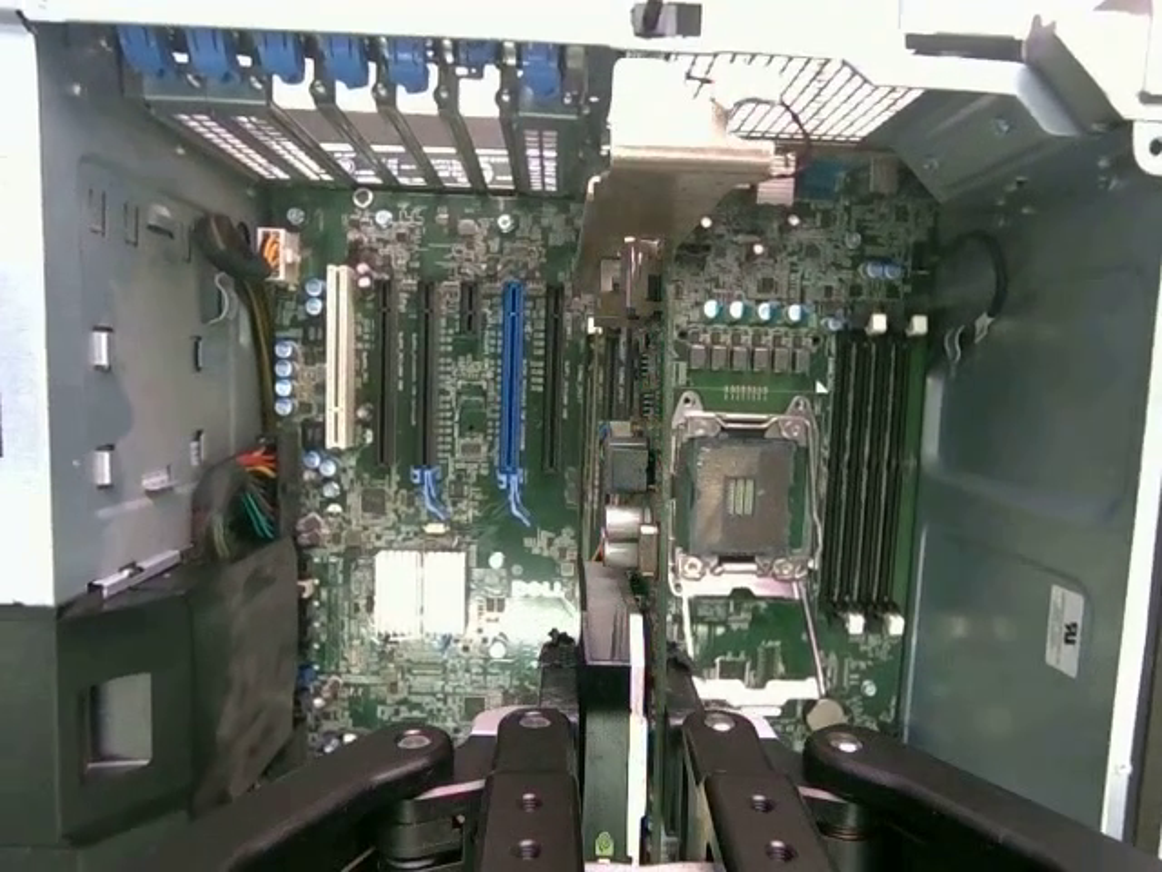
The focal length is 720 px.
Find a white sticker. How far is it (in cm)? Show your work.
Pixel: (1066, 607)
Edge pixels: (1061, 670), (1068, 590)
Size in the image = √((1068 - 1061)² + (670 - 590)²) = 80 px
Physical size ≈ 2.8 cm
Depth = focal length · physical size / size in the image = 720 · 2.8 / 80 = 25.2 cm
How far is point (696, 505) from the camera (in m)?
0.356
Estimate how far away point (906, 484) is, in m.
0.361
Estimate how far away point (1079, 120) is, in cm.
21.5
